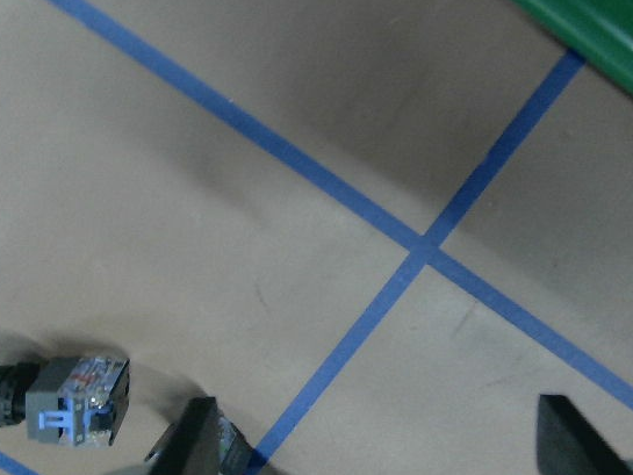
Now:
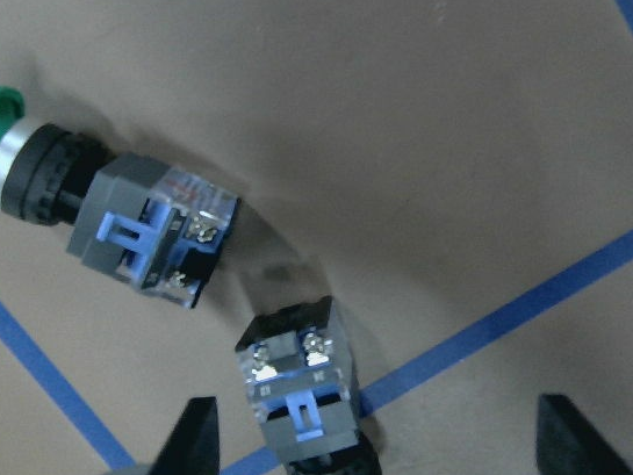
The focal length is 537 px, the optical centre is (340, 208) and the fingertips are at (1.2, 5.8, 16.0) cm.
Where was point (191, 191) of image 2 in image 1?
[88, 376]
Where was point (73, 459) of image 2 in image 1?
out of view
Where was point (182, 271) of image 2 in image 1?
[94, 429]
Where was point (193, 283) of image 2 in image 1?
[106, 432]
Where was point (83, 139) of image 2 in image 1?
[19, 368]
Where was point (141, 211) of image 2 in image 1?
[58, 405]
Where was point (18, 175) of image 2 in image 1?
out of view
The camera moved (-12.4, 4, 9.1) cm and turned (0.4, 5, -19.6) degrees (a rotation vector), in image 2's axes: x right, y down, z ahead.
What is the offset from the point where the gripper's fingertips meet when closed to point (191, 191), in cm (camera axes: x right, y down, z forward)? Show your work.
Match in image 1: (88, 376)
Lens distortion: small
Without the rotation = (88, 376) rotated by (-0.4, -5, 19.6) degrees = (-17, 281)
Disparity in x = -17 − 191 = -208 px
Pixels from centre = -17 − 340 = -357 px
Depth = (focal length × move right − pixels from centre × move ahead) / disparity = (537 × (-12.4) − (-357) × 9.1) / (-208) = (-6658.8 − (-3248.7)) / (-208) = -3410.1 / (-208) = 16.4 cm
Right of the camera = (x − centre x) × depth / focal length = (191 − 340) × 16.4 / 537 = -4.6 cm
Down from the camera = (y − centre y) × depth / focal length = (191 − 208) × 16.4 / 537 = -0.5 cm
Offset = (right, down, depth) − fingertips = (-4.6, -0.5, 16.4) − (1.2, 5.8, 16.0) = (-5.8, -6.3, 0.4) cm
Between the fingers? no
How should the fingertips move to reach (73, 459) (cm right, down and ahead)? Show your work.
Match in image 1: out of view, so can't triangulate
Estimated depth ≈ 20.8 cm
Right of the camera = (x − centre x) × depth / focal length = (73 − 340) × 20.8 / 537 = -10.3 cm
Down from the camera = (y − centre y) × depth / focal length = (459 − 208) × 20.8 / 537 = 9.7 cm
Offset = (right, down, depth) − fingertips = (-10.3, 9.7, 20.8) − (1.2, 5.8, 16.0) = (-11.5, 3.9, 4.8) cm
Between the fingers? no
